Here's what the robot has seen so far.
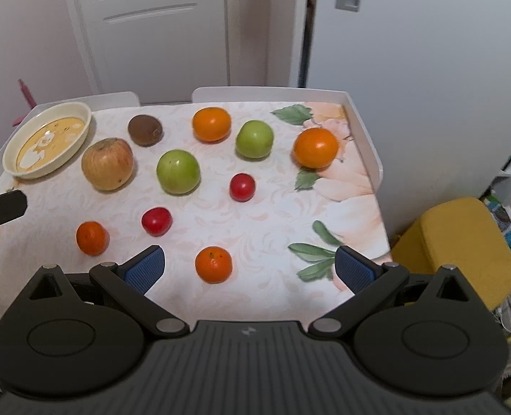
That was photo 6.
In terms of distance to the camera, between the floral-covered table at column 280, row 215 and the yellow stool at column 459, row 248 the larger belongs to the yellow stool.
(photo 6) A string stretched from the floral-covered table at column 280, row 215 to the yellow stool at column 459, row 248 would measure 27 inches.
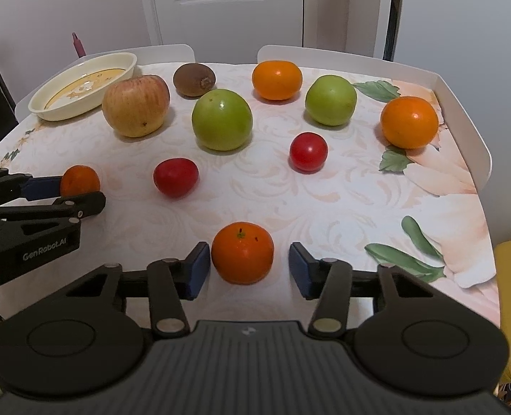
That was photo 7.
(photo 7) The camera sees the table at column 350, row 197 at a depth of 8 inches.
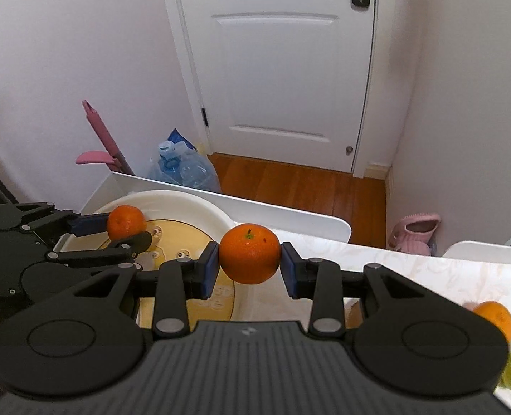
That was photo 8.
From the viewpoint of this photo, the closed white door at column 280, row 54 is 37 inches away.
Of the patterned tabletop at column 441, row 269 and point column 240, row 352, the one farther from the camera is the patterned tabletop at column 441, row 269.
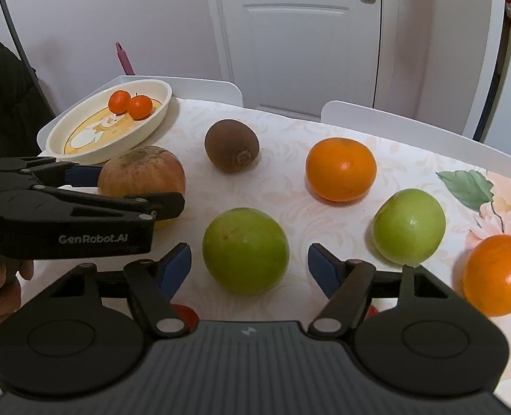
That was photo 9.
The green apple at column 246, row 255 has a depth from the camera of 6 inches.
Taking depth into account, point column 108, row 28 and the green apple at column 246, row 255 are 40 inches apart.
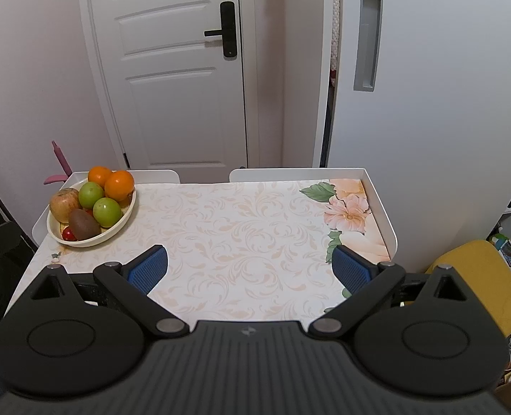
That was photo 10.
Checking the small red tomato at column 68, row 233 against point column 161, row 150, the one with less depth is the small red tomato at column 68, row 233.
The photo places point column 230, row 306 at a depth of 14 inches.
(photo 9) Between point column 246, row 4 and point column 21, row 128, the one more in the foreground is point column 21, row 128.
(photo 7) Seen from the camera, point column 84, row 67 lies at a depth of 15 inches.
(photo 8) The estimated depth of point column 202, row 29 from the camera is 36 inches.
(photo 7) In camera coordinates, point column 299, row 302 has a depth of 6 inches.
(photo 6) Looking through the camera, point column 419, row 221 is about 28 inches away.
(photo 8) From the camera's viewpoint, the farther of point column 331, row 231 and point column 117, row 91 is point column 117, row 91.
